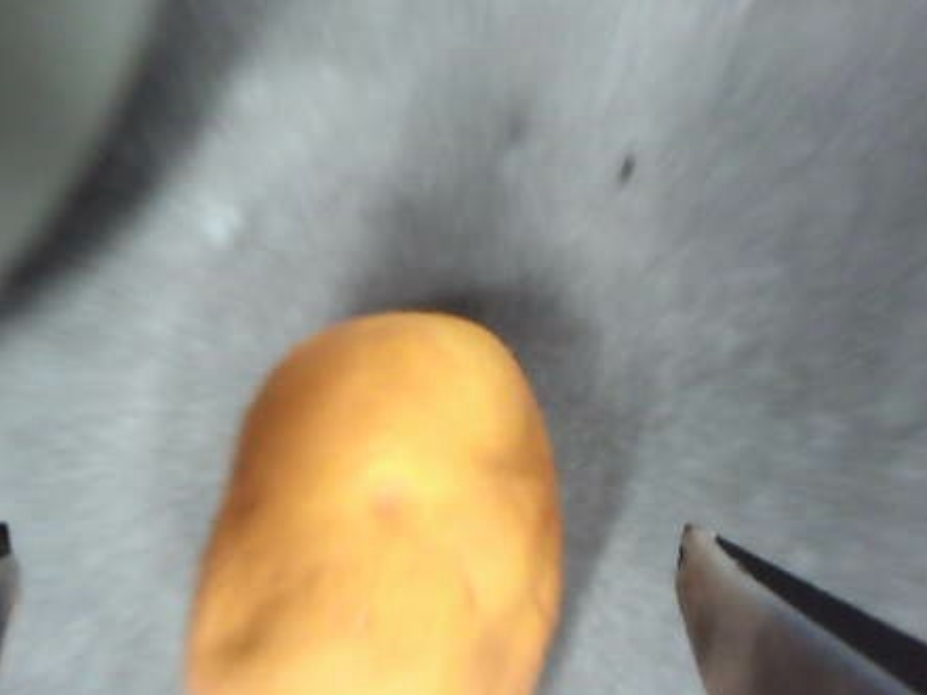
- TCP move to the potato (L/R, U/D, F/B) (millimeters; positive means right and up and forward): (5, -8, 10)
